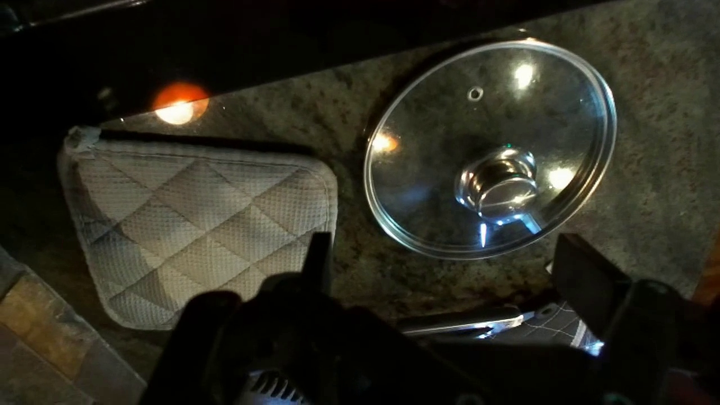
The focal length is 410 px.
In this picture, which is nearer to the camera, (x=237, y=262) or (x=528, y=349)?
(x=528, y=349)

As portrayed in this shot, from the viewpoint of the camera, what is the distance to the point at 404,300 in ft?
1.397

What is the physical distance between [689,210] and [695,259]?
77 millimetres

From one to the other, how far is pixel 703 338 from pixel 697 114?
11.26 inches

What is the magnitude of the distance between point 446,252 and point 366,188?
4.25 inches

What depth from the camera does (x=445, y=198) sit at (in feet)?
1.148

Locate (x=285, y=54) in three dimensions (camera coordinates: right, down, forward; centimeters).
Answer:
(-4.9, -9.5, 26.2)

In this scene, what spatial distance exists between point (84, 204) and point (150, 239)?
5.5 cm

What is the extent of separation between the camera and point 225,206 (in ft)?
1.087

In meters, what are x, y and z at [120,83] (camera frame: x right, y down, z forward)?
(-0.156, -0.077, 0.265)

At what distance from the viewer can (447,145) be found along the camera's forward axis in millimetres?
318

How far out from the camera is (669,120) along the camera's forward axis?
0.320 meters

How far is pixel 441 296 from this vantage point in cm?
42.6

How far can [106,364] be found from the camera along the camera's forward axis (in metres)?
0.435

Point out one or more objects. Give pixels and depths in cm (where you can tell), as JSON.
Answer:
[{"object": "quilted pot holder", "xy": [205, 225], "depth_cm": 34.3}, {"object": "glass lid", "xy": [486, 127]}, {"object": "stone counter", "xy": [664, 112], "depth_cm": 31.6}]

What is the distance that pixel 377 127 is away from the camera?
0.966 feet

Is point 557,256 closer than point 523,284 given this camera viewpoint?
Yes

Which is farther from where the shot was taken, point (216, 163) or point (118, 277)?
point (118, 277)
